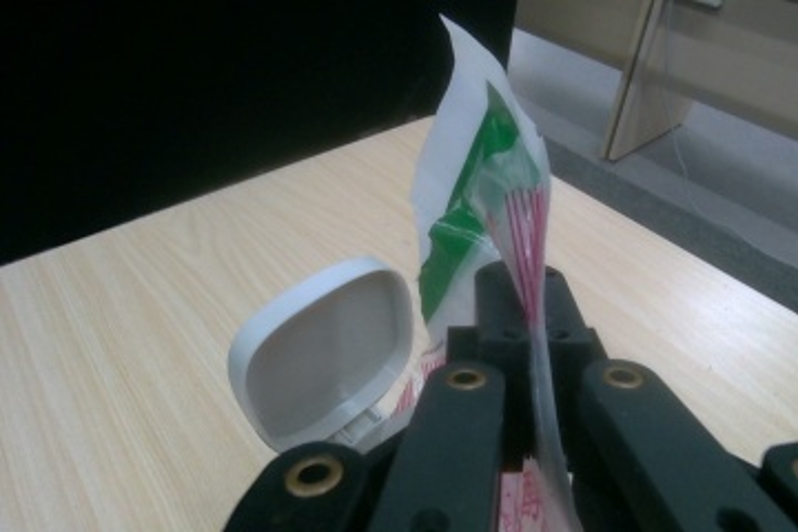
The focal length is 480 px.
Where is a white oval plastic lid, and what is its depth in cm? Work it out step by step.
Location: (322, 349)
Edges: (244, 411), (407, 289)
Size in the image = √((407 − 244)² + (411 − 289)²) = 204 px
True size ≈ 7.4 cm
Distance from the camera = focal length × true size ÷ size in the image = 480 × 7.4 ÷ 204 = 17.4 cm
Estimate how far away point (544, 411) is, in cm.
7.6
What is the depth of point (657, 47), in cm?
156.0
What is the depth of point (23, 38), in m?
0.572
